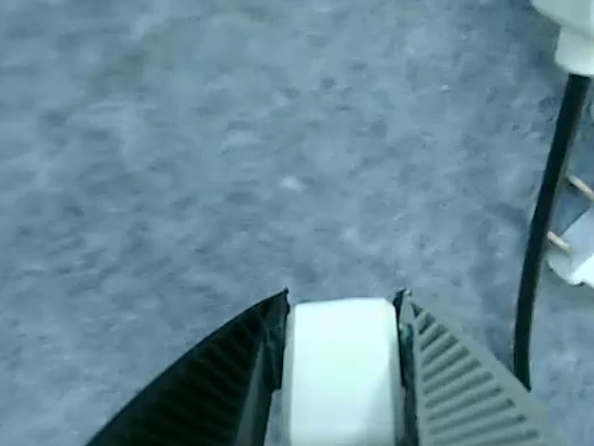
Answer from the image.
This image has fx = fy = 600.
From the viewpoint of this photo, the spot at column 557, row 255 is 14.4 cm away.
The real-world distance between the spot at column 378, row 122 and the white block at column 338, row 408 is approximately 5.8 cm.
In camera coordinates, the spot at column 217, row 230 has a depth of 13.4 cm.
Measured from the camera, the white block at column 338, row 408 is 10.7 cm away.
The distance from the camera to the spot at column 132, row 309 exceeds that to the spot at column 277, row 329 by 2.2 cm.
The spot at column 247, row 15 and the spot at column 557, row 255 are 9.2 cm apart.
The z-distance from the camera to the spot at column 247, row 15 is 11.3 cm.
